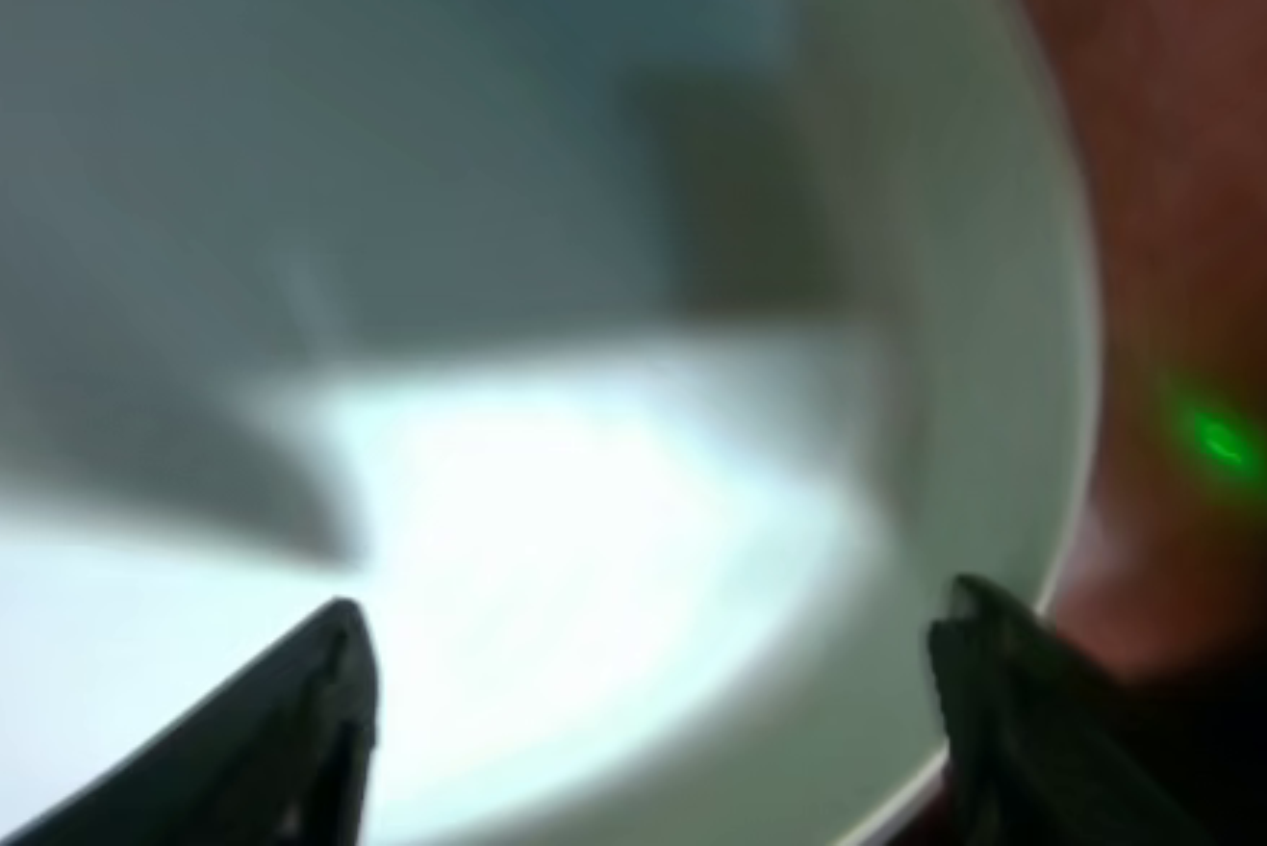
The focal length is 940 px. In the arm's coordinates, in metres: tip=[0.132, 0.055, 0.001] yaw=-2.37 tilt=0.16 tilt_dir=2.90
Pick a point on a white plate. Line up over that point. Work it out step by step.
White plate: pixel (215, 238)
Going straight down, the gripper lands at: (619, 550)
Error right in the picture: about -0.036 m
Error up in the picture: about 0.042 m
Picture right, in the arm's axes = (cos(yaw), sin(yaw)) = (cos(-2.37), sin(-2.37)) = (-0.717, -0.697)
Picture up, in the arm's axes = (-sin(yaw), cos(yaw)) = (0.697, -0.717)
Move = error right * picture right + error up * picture up = -0.036 * (-0.717, -0.697) + 0.042 * (0.697, -0.717) = (0.055, -0.005) m
Goal = tip + move = (0.132, 0.055) + (0.055, -0.005) = (0.187, 0.050) m
Distance to move = sqrt(0.055^2 + (-0.005)^2) = 0.055 m
Lined up before the move (within 0.02 m)? 0.055 >= 0.02, so no
